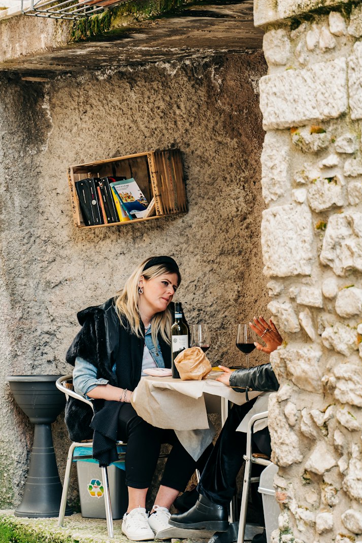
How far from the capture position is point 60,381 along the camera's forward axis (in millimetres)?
5109

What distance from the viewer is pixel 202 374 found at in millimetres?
4175

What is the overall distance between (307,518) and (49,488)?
2206mm

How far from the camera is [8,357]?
5376 mm

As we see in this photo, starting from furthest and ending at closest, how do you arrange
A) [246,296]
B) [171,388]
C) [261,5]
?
[246,296], [171,388], [261,5]

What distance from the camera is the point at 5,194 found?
5374 mm

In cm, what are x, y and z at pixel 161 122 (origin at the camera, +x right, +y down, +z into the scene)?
(-11, -86, 522)

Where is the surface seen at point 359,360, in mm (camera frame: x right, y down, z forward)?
(628, 314, 3210)

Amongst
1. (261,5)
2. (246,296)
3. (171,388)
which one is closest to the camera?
(261,5)

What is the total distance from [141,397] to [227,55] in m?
1.95

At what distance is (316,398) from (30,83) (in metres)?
2.97

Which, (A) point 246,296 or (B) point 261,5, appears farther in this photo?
(A) point 246,296

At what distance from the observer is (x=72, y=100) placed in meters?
5.49

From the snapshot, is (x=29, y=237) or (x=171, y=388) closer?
(x=171, y=388)

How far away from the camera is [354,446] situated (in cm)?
320

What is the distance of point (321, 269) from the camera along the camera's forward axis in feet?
11.0

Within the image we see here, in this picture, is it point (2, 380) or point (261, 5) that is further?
point (2, 380)

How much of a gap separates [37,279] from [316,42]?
2.73 metres

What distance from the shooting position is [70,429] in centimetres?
492

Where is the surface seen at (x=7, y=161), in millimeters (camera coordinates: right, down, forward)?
(-1034, -655, 5380)

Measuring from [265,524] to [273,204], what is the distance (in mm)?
1335

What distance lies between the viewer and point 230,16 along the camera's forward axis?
13.4 ft

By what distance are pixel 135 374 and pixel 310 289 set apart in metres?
1.69
